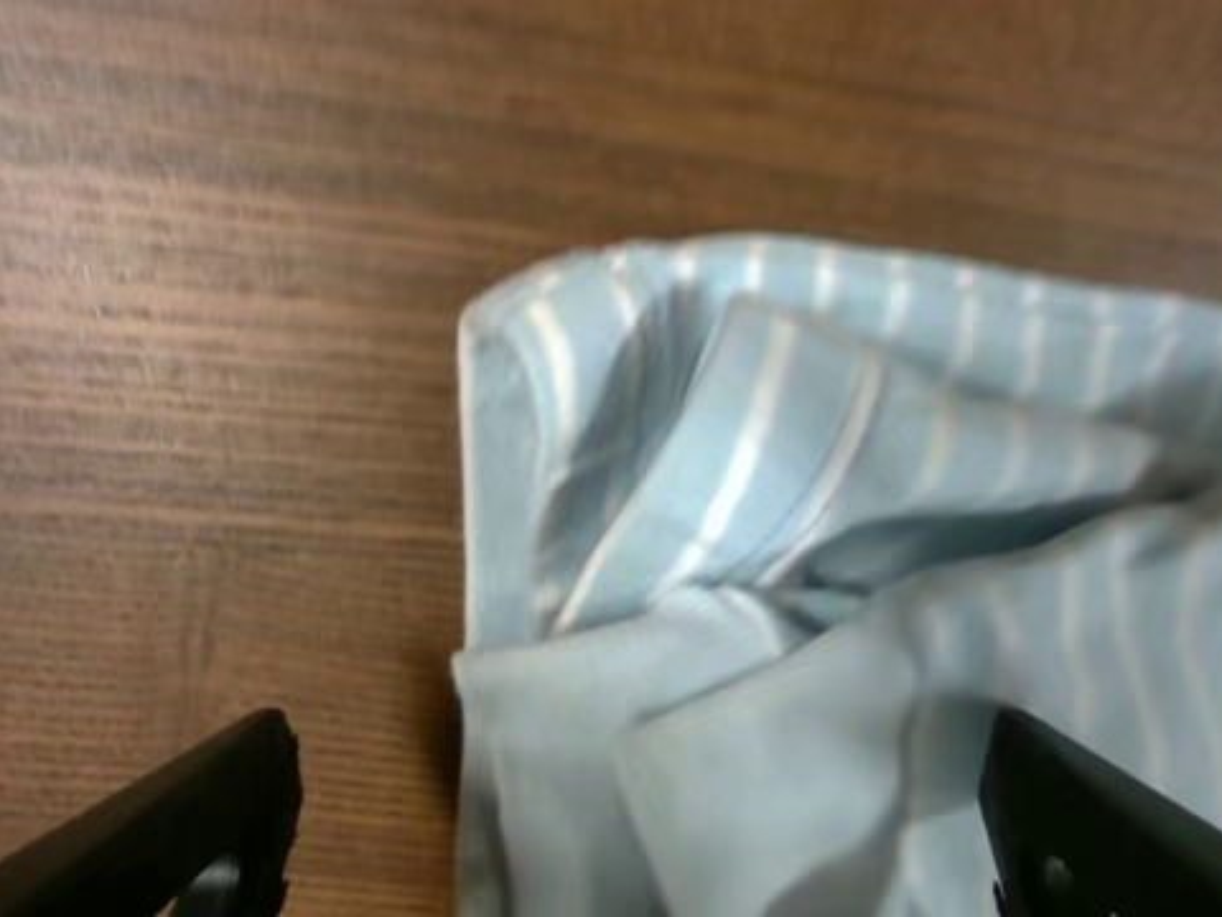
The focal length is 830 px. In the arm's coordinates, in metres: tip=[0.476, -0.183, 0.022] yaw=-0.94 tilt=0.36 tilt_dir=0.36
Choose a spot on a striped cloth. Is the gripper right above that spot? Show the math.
Striped cloth: pixel (892, 487)
Spot straight below the gripper: (628, 690)
Error right in the picture ≈ 0.036 m
Error up in the picture ≈ 0.028 m
Picture right, in the arm's axes = (cos(yaw), sin(yaw)) = (cos(-0.94), sin(-0.94)) = (0.590, -0.808)
Picture up, in the arm's axes = (-sin(yaw), cos(yaw)) = (0.808, 0.590)
Move = error right × picture right + error up × picture up = 0.036 × (0.590, -0.808) + 0.028 × (0.808, 0.590) = (0.044, -0.013) m
Goal = tip + move = (0.476, -0.183) + (0.044, -0.013) = (0.520, -0.196) m
Distance to move = √(0.044² + (-0.013)²) = 0.046 m
Lined up (within 0.02 m)? 0.046 ≥ 0.02, so no
